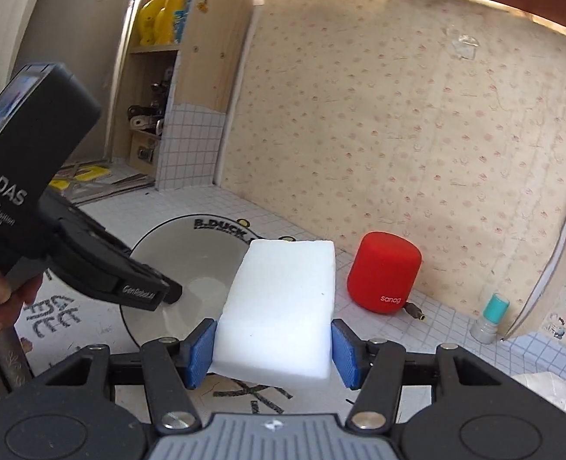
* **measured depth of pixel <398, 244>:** 14.3 in
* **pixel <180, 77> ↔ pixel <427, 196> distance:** 16.8 in
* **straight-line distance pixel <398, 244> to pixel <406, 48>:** 11.0 in
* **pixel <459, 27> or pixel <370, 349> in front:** pixel <370, 349>
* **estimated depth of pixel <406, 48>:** 15.2 in
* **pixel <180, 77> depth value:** 19.0 in
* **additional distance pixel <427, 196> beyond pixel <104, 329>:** 7.3 in
